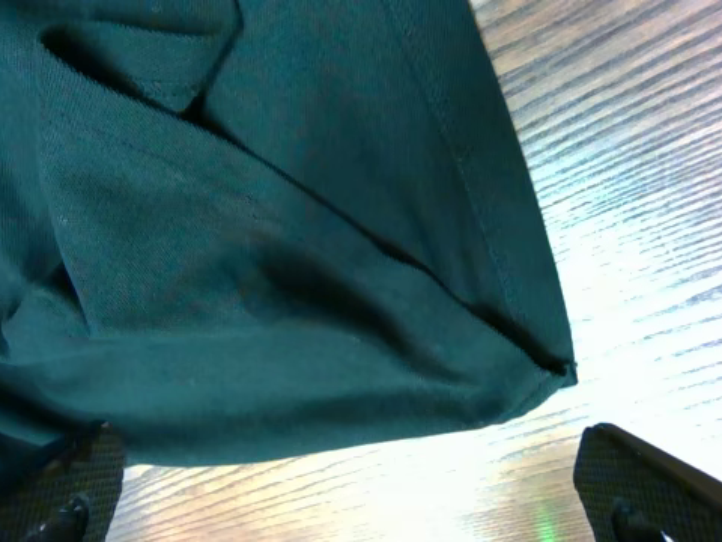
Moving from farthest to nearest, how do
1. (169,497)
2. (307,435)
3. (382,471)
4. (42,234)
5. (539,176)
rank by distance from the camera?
(169,497) → (382,471) → (307,435) → (42,234) → (539,176)

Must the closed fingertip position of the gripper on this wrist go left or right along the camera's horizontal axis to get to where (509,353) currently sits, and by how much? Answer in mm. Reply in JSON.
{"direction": "right", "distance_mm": 59}

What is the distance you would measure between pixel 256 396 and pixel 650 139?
0.598 ft

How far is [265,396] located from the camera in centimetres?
22.2

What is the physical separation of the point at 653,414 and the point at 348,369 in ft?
0.424

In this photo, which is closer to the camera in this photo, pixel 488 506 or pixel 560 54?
pixel 560 54

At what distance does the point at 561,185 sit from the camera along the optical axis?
0.157 m

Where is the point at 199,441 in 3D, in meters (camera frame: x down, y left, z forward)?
(0.087, 0.083, 0.248)

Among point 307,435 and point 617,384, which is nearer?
point 617,384

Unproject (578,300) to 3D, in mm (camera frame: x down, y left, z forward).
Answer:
(11, -79, 180)

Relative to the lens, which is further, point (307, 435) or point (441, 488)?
point (441, 488)

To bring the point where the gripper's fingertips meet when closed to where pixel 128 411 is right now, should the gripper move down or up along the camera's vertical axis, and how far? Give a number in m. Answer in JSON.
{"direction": "down", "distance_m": 0.036}

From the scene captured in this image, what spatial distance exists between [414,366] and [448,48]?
0.119 meters

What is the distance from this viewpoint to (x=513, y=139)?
0.149m

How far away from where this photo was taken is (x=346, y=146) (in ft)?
0.507

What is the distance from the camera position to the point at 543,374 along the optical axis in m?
0.189

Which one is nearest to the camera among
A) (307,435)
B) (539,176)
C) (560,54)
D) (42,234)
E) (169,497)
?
(560,54)

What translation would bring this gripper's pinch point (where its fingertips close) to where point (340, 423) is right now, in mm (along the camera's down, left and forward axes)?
(36, 7, 132)

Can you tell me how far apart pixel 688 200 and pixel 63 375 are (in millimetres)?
268

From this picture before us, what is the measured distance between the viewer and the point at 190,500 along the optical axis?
0.306m

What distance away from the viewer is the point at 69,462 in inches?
3.01

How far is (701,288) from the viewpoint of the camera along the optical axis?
0.558ft

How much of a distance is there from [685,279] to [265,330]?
151 mm

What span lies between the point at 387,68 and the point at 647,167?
0.278 feet

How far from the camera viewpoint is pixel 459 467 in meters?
0.245

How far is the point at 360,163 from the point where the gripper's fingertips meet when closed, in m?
0.093

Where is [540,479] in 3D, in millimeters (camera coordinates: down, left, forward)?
(102, -88, 241)
